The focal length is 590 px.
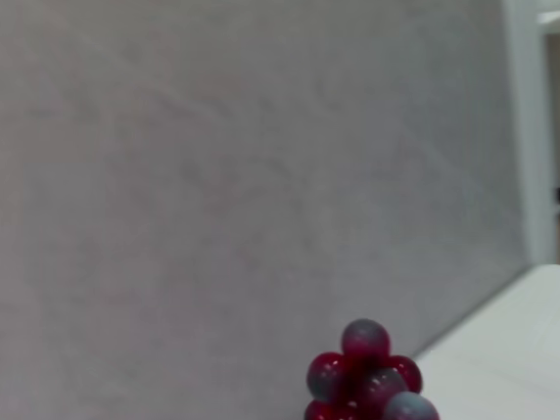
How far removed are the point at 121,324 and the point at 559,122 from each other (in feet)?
7.840

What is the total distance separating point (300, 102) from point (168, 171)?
167mm

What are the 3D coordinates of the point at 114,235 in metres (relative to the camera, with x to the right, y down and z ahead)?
(-0.147, 0.023, 0.527)

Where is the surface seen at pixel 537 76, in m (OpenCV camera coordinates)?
(0.377, -0.195, 0.890)

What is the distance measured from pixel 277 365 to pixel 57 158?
13.04 inches

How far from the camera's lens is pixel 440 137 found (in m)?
0.790

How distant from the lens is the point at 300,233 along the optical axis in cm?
65.8

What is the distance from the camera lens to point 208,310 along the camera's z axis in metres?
0.593

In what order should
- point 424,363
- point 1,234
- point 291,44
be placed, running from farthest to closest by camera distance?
1. point 424,363
2. point 291,44
3. point 1,234

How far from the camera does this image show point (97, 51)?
49.3 cm

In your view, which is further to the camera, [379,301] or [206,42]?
[379,301]

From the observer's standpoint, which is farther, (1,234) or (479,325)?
(479,325)

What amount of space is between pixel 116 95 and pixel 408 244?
1.429 ft

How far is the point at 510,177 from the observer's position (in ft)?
2.977

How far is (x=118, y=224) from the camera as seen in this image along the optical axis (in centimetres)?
52.8

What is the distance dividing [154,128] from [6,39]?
0.456ft

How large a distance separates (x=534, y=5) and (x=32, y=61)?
698 millimetres

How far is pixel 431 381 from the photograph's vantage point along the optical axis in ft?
2.522

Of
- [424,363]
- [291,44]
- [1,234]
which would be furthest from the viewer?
[424,363]

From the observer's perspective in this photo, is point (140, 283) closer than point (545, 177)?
Yes

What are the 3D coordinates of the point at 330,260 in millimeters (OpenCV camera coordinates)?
(59, 60, 696)

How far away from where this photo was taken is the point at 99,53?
49.5cm

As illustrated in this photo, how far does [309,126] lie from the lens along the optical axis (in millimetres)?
645
